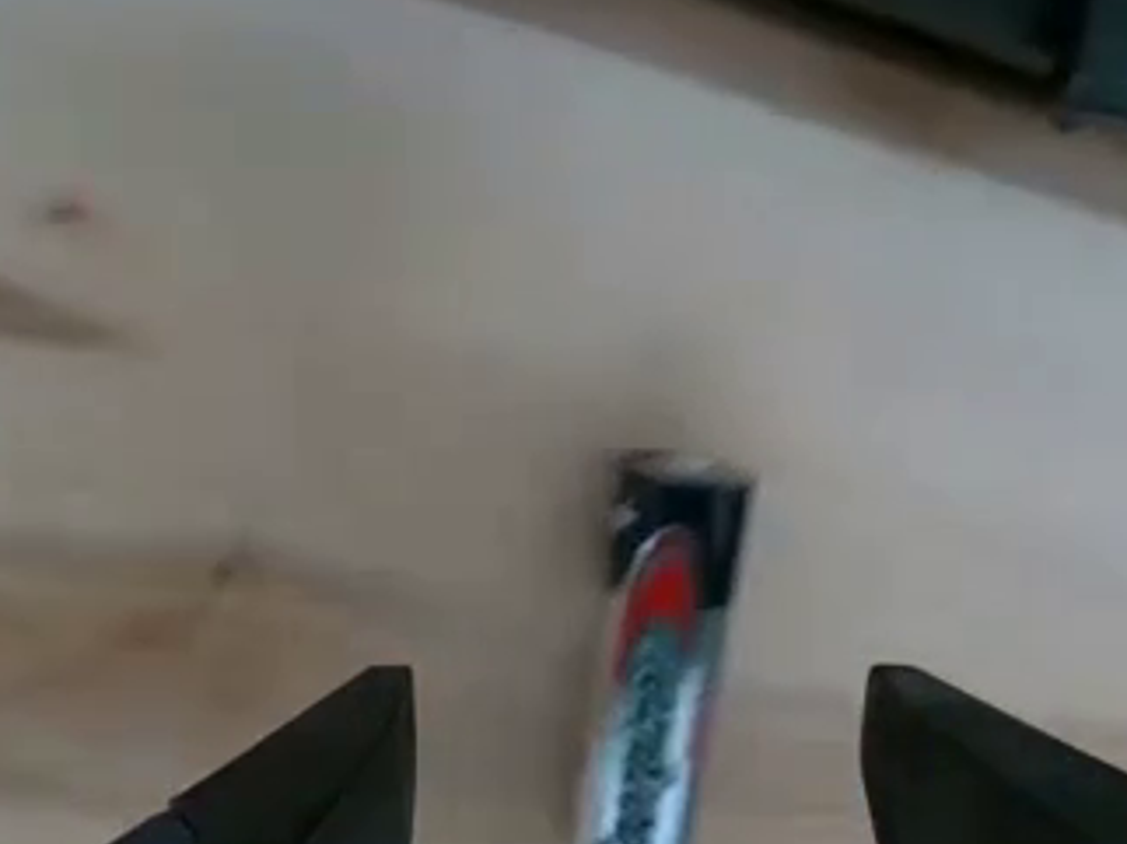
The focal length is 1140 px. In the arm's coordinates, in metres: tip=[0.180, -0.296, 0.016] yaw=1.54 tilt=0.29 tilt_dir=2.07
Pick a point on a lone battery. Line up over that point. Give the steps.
Lone battery: at (652, 684)
Where the gripper would land: (603, 678)
Gap right in the picture ≈ 0.005 m
Gap up in the picture ≈ 0.000 m
Picture right, in the arm's axes = (cos(yaw), sin(yaw)) = (cos(1.54), sin(1.54)) = (0.031, 1.000)
Picture up, in the arm's axes = (-sin(yaw), cos(yaw)) = (-1.000, 0.031)
Move = gap right · picture right + gap up · picture up = 0.005 · (0.031, 1.000) + 0.000 · (-1.000, 0.031) = (0.000, 0.005) m
Goal = tip + move = (0.180, -0.296) + (0.000, 0.005) = (0.180, -0.291) m
Length of the move = √(0.000² + 0.005²) = 0.005 m
Already lined up (within 0.02 m)? 0.005 < 0.02, so yes
